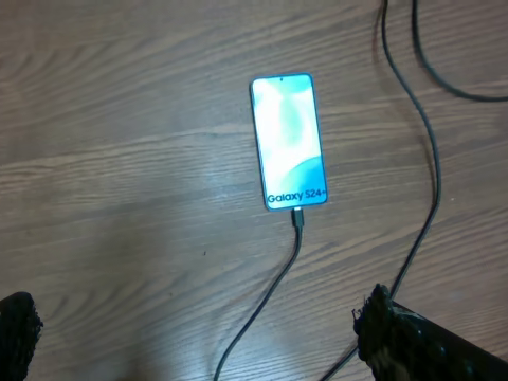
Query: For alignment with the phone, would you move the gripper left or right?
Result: right
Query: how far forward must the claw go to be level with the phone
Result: 323 mm
